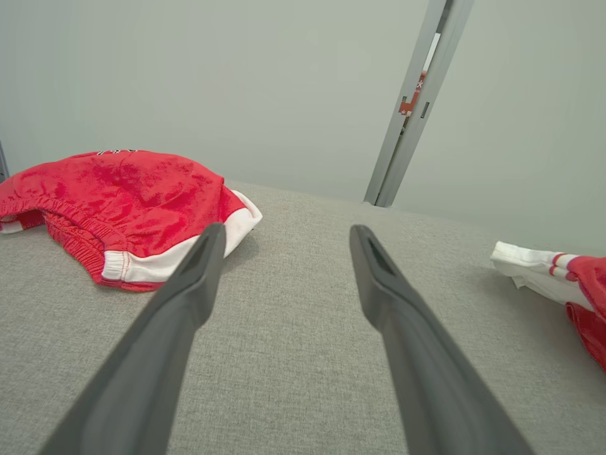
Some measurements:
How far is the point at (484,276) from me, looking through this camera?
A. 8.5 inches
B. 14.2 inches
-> B
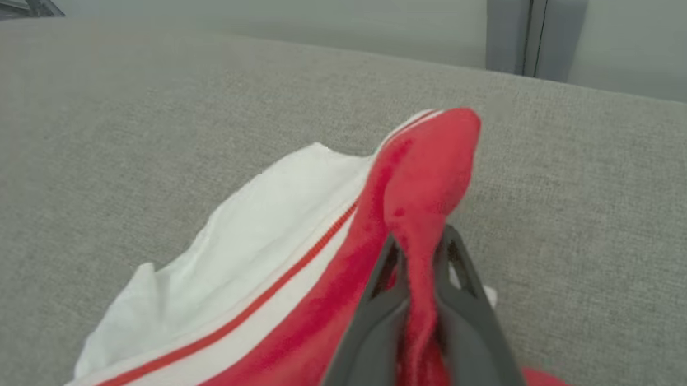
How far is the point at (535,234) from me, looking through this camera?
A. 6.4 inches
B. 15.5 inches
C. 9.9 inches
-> A
